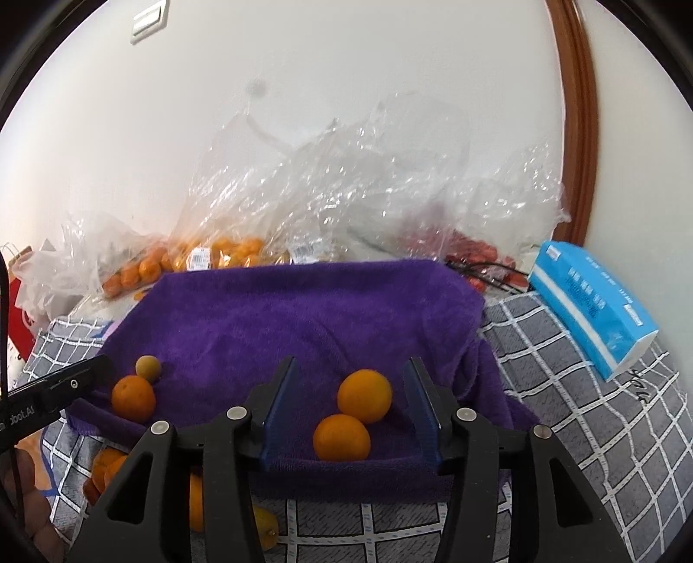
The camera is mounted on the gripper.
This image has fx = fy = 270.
Question: What's the distance from my viewpoint to the surface at (516,214) in cm?
Answer: 31.5 centimeters

Question: Based on this photo, what's the distance between the surface at (208,365) and the surface at (213,239) in cm?
Answer: 20.5 centimeters

Question: More than 15 centimeters between the camera and the surface at (208,365)?
Answer: yes

Question: What is the depth value of the surface at (263,373) in cm?
Answer: 19.6 centimeters

Question: Work out whether the surface at (213,239) or the surface at (395,150) is the more distant one.
Answer: the surface at (213,239)

Question: What distance separates the surface at (516,214) from the surface at (432,367) in cm?
Answer: 27.3 centimeters

Question: Estimate how far from the lens the surface at (334,391) is. Measure in cm.
Answer: 18.0 centimeters

